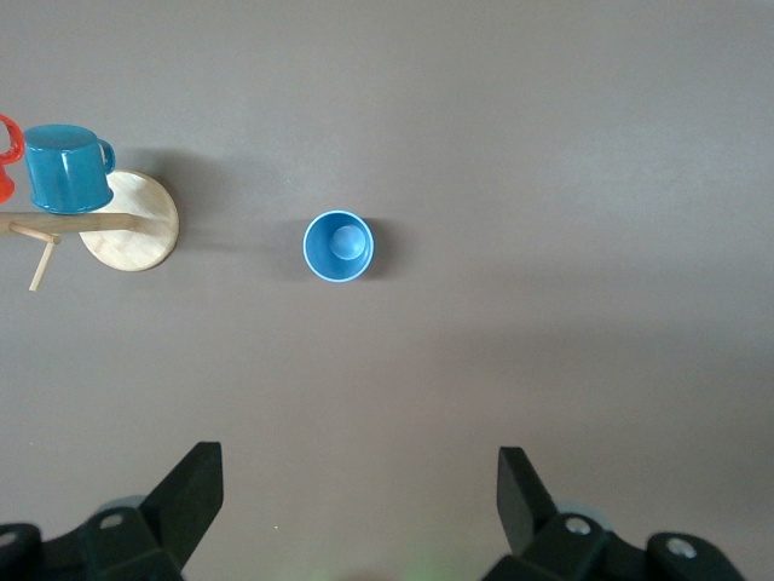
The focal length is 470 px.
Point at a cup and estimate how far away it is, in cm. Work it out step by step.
Location: (70, 162)
Opposite edges: (69, 125), (69, 213)
Span in pixels = 213 - 125 = 88 px
Actual span ≈ 8.9 cm
Depth = focal length · actual span / span in pixels = 470 · 8.9 / 88 = 47.5 cm
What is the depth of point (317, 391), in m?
0.655
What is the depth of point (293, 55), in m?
0.581
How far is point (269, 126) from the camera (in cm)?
59.6
